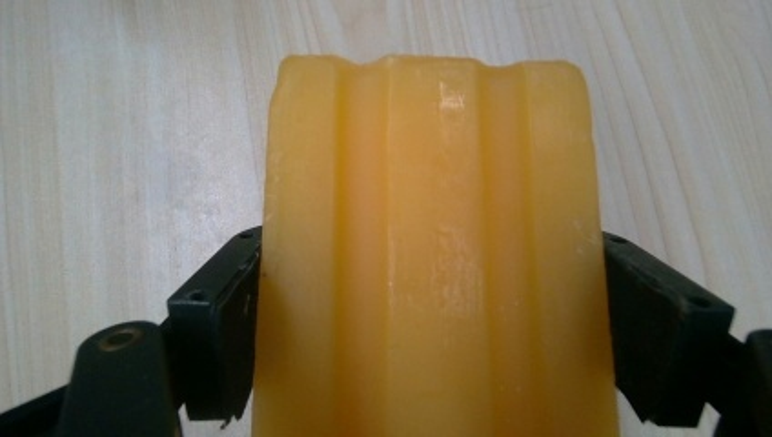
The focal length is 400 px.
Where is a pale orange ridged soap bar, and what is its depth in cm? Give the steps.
Position in the image: (432, 319)
Opposite edges: (263, 246), (601, 246)
Apparent span = 601 - 263 = 338 px
True span ~ 6.5 cm
Depth = focal length * true span / apparent span = 400 * 6.5 / 338 = 7.7 cm
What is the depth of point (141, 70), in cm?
17.7
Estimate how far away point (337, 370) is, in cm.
7.2
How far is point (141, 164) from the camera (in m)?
0.17
